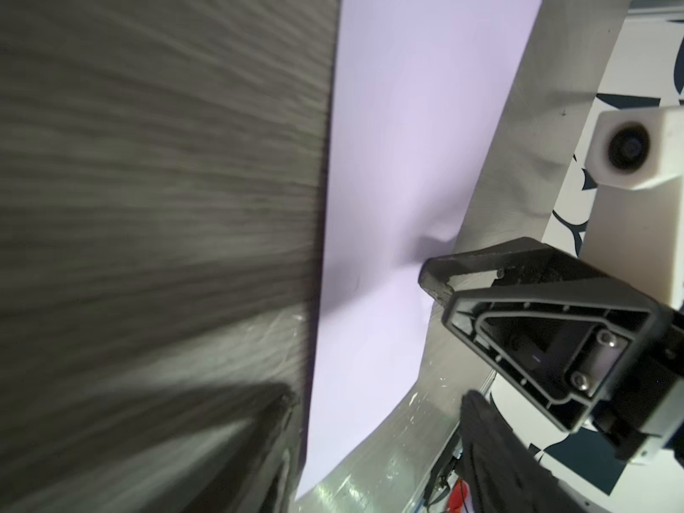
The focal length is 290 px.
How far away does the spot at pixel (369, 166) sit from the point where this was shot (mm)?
Approximately 85 millimetres.
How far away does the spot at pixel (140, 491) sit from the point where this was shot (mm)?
Approximately 72 millimetres.
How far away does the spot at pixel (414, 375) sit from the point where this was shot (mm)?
Approximately 199 millimetres.
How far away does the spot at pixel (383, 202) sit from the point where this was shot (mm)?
Approximately 97 millimetres.
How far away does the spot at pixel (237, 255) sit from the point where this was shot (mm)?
Approximately 67 millimetres.
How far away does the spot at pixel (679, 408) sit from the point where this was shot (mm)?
Approximately 101 millimetres.
